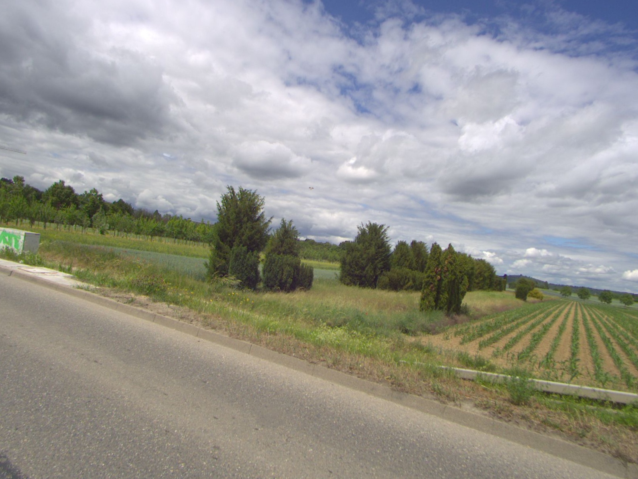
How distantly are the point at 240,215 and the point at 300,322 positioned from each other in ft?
28.8

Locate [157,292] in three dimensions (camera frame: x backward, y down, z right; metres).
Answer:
(-7.60, 1.00, -3.17)

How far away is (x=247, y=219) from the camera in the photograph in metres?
20.7

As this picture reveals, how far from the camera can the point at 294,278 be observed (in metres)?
21.6

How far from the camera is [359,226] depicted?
3492 centimetres

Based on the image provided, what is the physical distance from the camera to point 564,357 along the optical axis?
16.5 meters

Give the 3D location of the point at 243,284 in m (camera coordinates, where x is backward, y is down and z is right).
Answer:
(-18.47, 2.04, -3.56)

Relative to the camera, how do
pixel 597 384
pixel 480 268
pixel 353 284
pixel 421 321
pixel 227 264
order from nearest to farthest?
1. pixel 597 384
2. pixel 421 321
3. pixel 227 264
4. pixel 353 284
5. pixel 480 268

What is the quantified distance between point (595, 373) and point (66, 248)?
86.3 feet

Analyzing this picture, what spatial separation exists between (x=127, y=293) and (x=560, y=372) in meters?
13.2

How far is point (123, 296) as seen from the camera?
289 inches

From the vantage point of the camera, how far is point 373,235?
113 feet

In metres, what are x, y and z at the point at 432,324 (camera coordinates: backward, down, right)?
(-17.95, 3.70, 5.11)

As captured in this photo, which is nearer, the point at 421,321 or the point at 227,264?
the point at 421,321

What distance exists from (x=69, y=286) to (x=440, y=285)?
18774mm

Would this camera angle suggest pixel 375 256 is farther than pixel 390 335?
Yes

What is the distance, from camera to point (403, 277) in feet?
115

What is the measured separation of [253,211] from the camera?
71.3 feet

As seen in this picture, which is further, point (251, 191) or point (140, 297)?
point (251, 191)

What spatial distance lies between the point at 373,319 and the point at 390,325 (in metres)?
0.84

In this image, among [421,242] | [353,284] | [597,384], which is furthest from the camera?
[421,242]

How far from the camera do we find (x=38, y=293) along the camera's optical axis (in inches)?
284

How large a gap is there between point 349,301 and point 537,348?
26.5ft
